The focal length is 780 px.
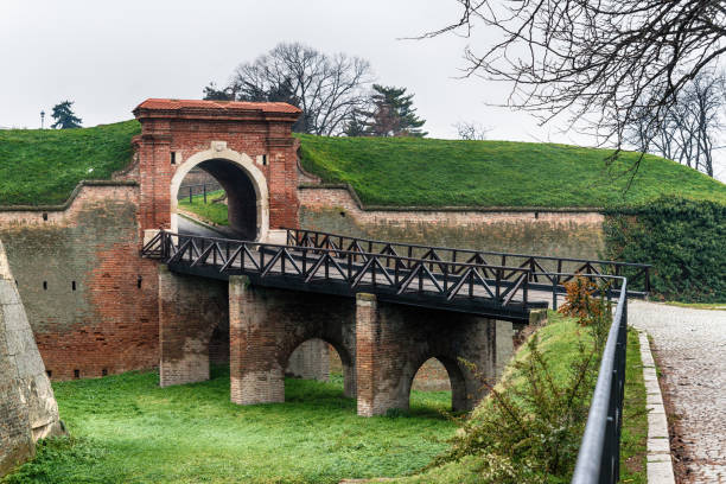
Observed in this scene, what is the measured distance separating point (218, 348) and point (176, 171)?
5.30 meters

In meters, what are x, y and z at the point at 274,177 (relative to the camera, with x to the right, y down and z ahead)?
(-2.62, -1.92, 23.14)

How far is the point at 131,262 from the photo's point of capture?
22.4 m

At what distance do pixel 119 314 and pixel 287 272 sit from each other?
6.69 meters

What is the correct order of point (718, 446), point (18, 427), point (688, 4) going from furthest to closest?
point (18, 427) > point (688, 4) > point (718, 446)

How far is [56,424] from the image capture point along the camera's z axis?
1410 cm

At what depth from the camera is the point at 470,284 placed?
558 inches

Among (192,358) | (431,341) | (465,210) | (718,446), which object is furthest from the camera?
(465,210)

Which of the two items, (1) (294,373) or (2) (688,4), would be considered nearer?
(2) (688,4)

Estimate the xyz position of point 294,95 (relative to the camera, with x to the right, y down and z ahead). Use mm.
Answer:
(-4420, -9492, 50500)

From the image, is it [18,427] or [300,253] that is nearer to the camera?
[18,427]

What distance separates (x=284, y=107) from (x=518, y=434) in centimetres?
1764

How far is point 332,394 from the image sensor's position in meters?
20.1

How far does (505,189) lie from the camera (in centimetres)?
2733

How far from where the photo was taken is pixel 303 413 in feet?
57.8

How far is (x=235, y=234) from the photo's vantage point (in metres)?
27.9

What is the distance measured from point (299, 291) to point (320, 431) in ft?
13.3

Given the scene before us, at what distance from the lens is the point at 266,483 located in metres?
11.4

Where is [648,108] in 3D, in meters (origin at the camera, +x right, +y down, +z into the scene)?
(3.47, -1.62, 9.47)

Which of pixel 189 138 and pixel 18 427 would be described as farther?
pixel 189 138

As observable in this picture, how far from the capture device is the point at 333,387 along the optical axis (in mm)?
21188

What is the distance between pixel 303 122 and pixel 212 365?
30950mm

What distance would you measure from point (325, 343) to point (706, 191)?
16.2m
